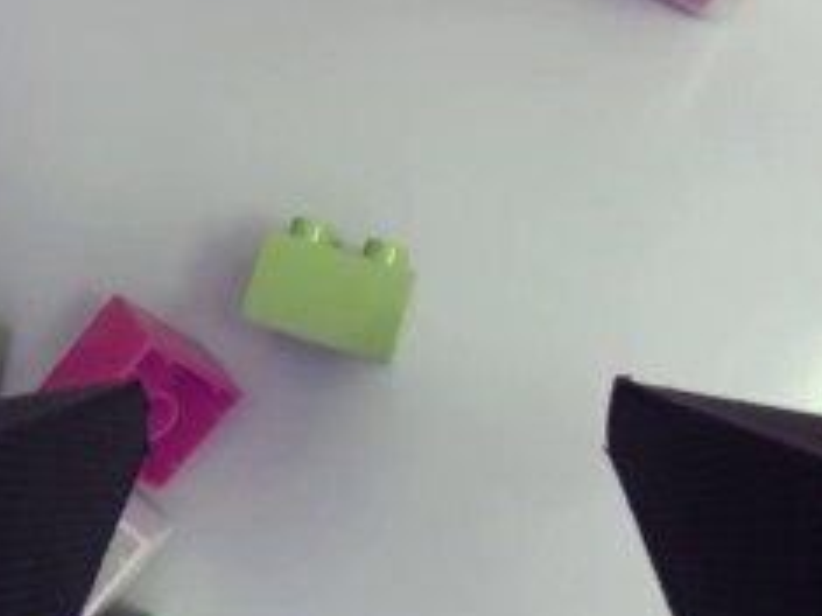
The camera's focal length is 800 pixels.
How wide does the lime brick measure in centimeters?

2.1

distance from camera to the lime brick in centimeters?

15.4

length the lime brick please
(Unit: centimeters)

3.2

